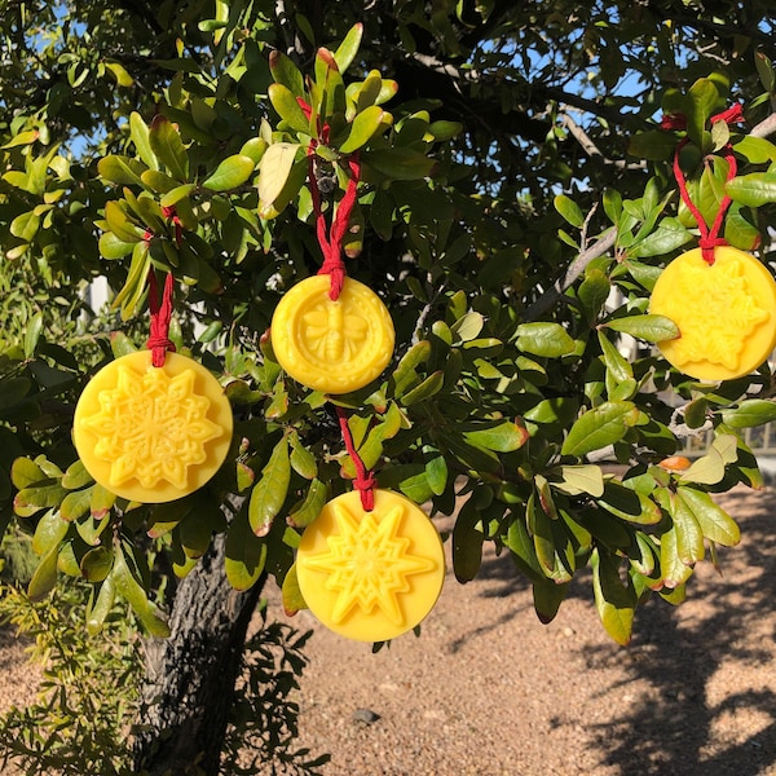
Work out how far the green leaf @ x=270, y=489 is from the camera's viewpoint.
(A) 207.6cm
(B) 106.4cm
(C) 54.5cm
(C)
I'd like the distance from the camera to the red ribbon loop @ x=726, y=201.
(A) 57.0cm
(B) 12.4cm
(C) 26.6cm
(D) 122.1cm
(A)
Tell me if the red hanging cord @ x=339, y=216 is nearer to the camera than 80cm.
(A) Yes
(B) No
(A)
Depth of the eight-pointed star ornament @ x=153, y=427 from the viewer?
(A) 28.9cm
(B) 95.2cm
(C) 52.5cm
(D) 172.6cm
(C)
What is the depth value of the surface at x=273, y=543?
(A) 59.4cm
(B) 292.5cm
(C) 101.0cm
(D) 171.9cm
(A)
